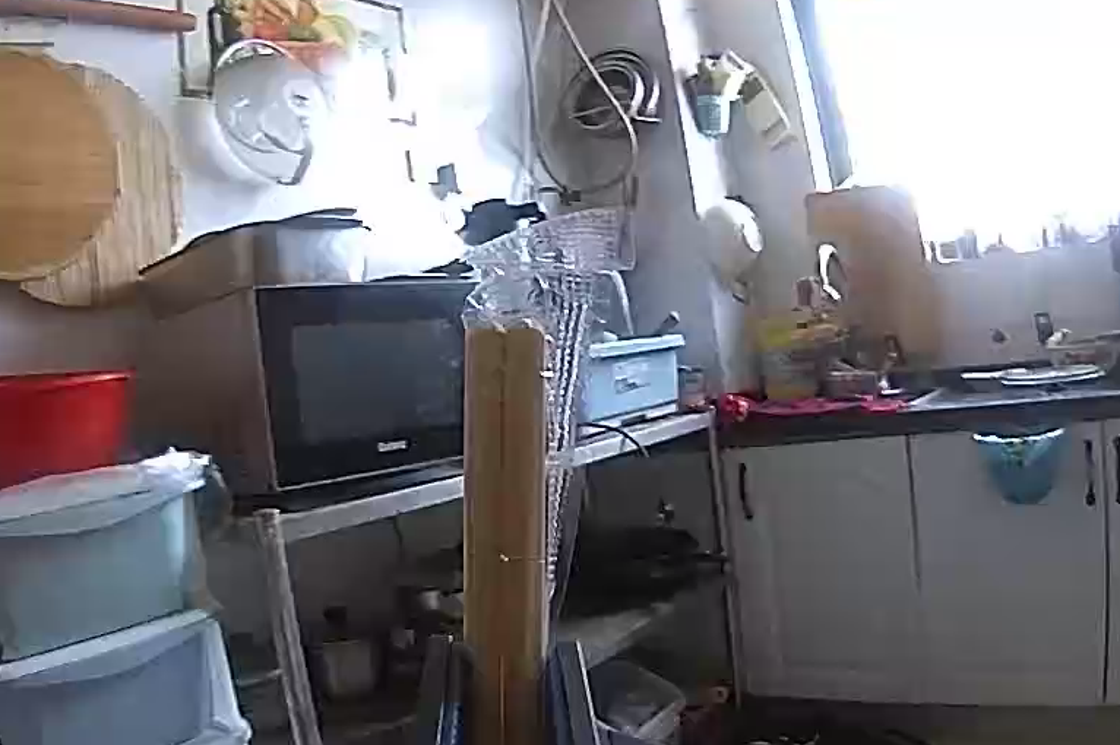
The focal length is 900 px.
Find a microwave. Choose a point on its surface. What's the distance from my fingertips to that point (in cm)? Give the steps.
Where the fingertips would meet: pixel (510, 697), depth ≈ 12.9 cm
Microwave: pixel (303, 387), depth ≈ 112.4 cm
Ahead = object depth − fingertip depth = 112.4 − 12.9 = 99.5 cm
Right of the fingertips ≈ -25.4 cm
Down from the fingertips ≈ -11.5 cm
Distance = √(ahead² + right² + down²) = √(99.5² + (-25.4)² + (-11.5)²) = 103.3 cm
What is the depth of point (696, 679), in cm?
189.4
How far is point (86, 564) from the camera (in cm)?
88.8
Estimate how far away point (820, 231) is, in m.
2.25
